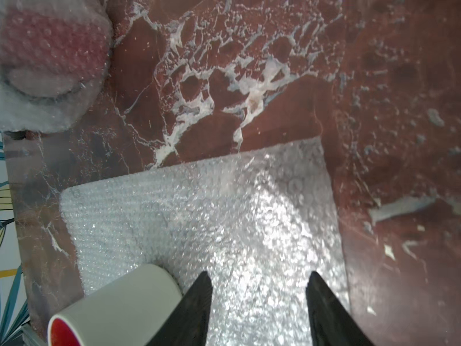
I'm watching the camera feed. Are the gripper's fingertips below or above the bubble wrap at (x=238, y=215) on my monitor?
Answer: below
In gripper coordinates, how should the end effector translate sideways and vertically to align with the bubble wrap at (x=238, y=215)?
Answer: left 0.018 meters; down 0.020 meters
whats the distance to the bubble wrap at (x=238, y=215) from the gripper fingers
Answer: approx. 0.077 meters
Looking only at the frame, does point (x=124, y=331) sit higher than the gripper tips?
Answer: no
